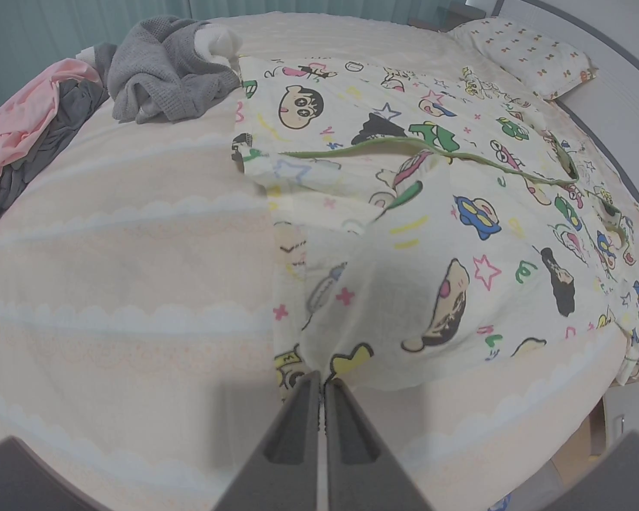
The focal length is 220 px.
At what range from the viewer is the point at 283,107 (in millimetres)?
170

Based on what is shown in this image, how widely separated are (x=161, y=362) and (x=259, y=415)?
2.15 inches

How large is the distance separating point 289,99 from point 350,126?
0.06m

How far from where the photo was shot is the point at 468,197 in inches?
5.69

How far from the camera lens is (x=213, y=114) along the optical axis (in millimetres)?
193

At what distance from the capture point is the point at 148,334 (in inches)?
3.72

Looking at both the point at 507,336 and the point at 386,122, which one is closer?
the point at 507,336

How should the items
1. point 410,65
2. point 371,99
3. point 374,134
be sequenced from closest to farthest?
point 374,134 → point 371,99 → point 410,65

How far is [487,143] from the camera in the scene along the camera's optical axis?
7.50 inches

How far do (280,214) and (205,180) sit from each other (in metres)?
0.07

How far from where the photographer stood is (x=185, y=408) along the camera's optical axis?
0.264ft

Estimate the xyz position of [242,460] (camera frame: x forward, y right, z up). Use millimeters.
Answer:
(73, -34, -89)

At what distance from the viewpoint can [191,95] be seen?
18.1 cm

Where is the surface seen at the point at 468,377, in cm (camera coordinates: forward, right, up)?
(9.5, 7.9, -6.4)

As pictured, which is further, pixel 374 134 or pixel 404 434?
pixel 374 134

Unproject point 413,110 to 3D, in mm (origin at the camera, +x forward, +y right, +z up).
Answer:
(193, 95, 147)

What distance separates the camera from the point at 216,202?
0.14 metres

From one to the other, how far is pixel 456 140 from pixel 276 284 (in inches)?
8.16

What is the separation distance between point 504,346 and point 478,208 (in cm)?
9.7

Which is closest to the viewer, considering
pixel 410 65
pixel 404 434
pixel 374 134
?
pixel 404 434

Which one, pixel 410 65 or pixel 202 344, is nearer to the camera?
pixel 202 344

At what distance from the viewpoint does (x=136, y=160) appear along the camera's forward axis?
159 mm

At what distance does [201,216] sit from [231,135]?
3.60 inches
